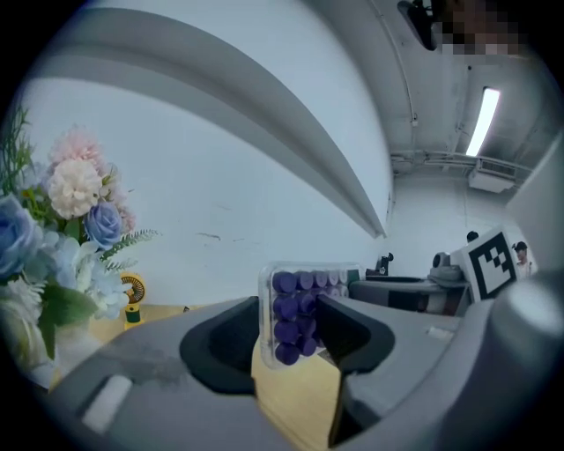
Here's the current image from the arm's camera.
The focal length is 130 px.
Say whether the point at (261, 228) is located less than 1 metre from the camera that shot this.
yes
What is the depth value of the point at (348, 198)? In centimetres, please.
about 104.5 centimetres
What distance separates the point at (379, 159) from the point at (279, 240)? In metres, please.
about 1.424 metres
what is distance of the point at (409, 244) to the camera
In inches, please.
about 83.3 inches
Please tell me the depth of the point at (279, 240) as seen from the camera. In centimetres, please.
about 58.5 centimetres
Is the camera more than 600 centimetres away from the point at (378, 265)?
no
